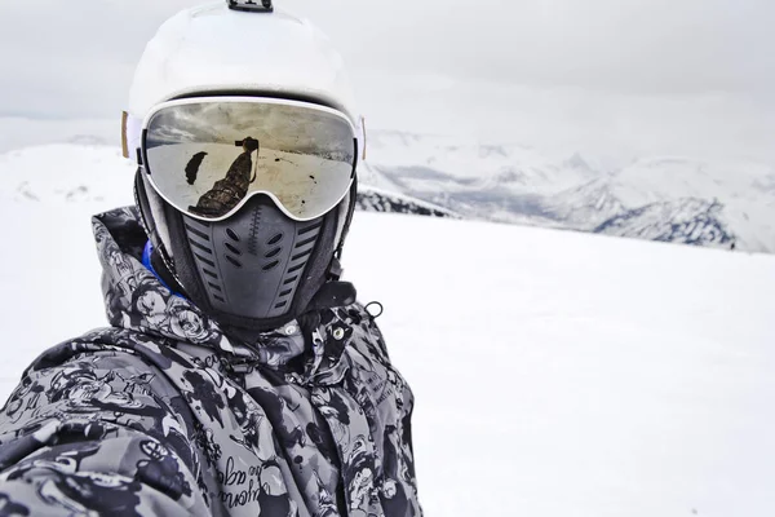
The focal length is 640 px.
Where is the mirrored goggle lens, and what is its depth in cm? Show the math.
Pixel: (249, 157)
Edge pixels: (144, 149), (353, 159)
Span in pixels = √((353 − 144)² + (159 − 149)²) = 209 px
Physical span ≈ 17.0 cm
Distance from the camera = focal length × physical span / span in pixels = 640 × 17.0 / 209 = 52.1 cm
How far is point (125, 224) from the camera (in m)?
0.552
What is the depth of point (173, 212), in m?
0.523
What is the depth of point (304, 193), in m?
0.541
